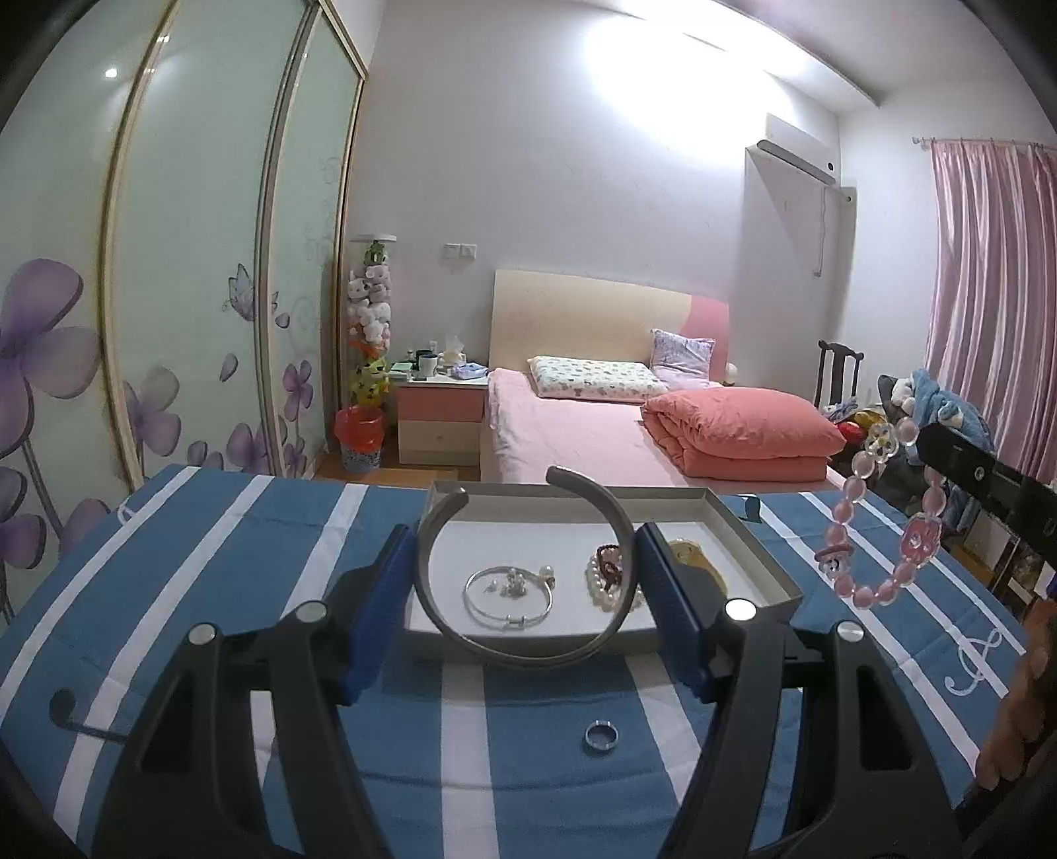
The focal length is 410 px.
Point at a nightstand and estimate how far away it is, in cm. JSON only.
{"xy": [438, 413], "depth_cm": 199.7}
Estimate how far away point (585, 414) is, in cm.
170.1
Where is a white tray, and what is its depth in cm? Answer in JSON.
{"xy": [508, 523], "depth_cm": 41.5}
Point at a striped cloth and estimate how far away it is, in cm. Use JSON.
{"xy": [471, 762], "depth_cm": 17.4}
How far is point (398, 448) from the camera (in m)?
2.135
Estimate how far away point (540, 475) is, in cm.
120.0
